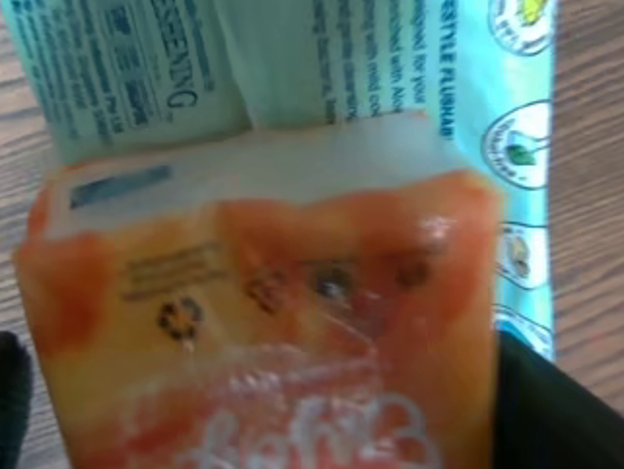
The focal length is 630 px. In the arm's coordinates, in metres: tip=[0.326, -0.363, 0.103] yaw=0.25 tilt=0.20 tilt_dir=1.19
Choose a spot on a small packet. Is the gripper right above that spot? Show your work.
Small packet: pixel (259, 288)
Going straight down, the gripper lands at: (234, 367)
Gap right in the picture ≈ 0.000 m
Gap up in the picture ≈ 0.025 m
Picture right, in the arm's axes = (cos(yaw), sin(yaw)) = (cos(0.25), sin(0.25)) = (0.969, 0.247)
Picture up, in the arm's axes = (-sin(yaw), cos(yaw)) = (-0.247, 0.969)
Move = gap right · picture right + gap up · picture up = 0.000 · (0.969, 0.247) + 0.025 · (-0.247, 0.969) = (-0.006, 0.024) m
Goal = tip + move = (0.326, -0.363) + (-0.006, 0.024) = (0.320, -0.339) m
Distance to move = √((-0.006)² + 0.024²) = 0.025 m
Lined up (within 0.02 m)? 0.025 ≥ 0.02, so no
